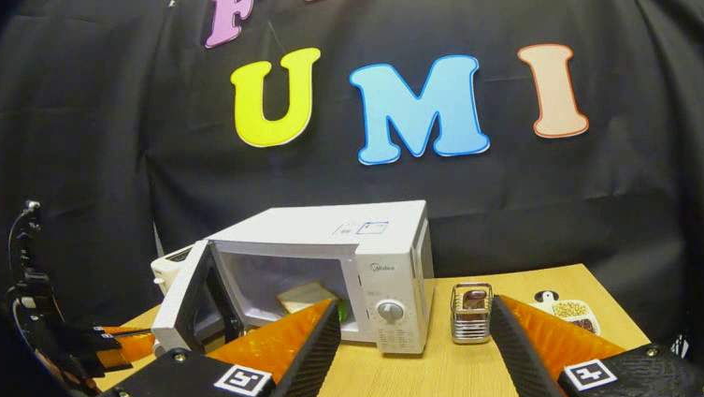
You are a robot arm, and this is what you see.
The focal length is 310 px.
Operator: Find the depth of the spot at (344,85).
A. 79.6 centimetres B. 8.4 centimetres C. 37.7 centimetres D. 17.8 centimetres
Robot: A
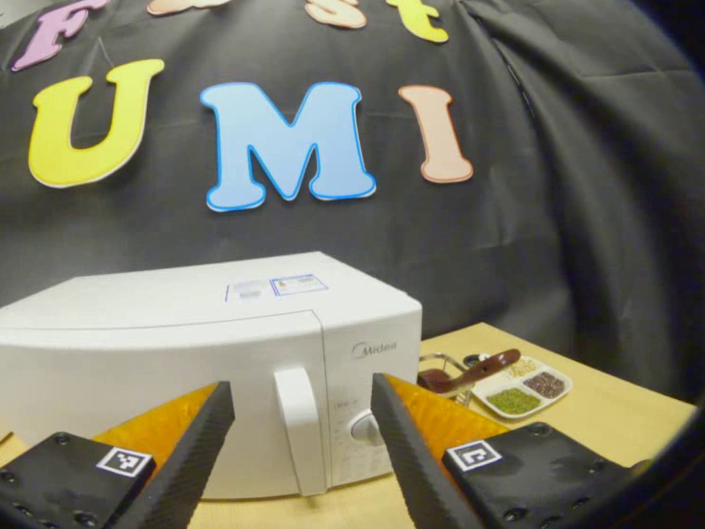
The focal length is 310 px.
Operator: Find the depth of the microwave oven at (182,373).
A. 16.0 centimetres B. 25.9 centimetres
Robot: A
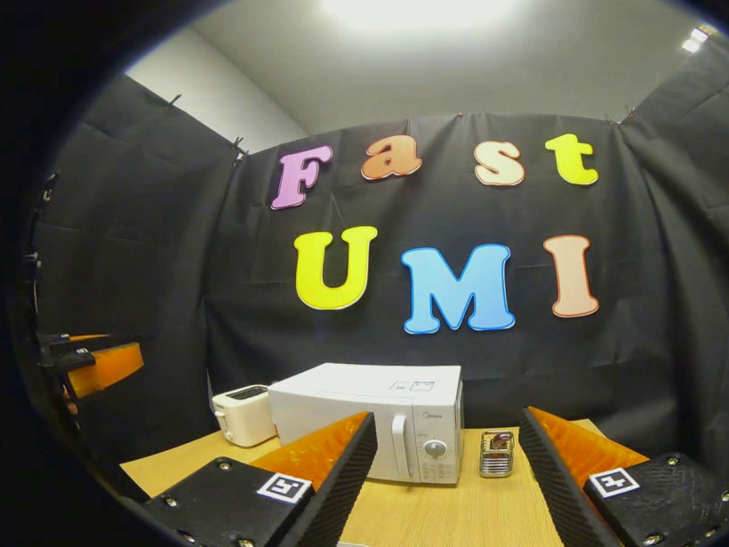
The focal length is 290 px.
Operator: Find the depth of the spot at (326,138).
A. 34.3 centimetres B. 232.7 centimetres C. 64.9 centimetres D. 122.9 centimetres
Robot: D
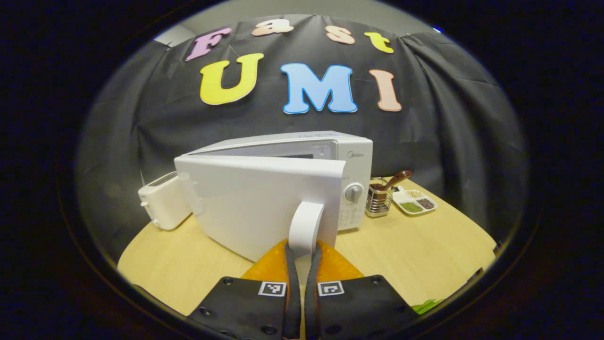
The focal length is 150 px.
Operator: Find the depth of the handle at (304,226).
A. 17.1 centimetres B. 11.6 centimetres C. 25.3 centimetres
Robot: B
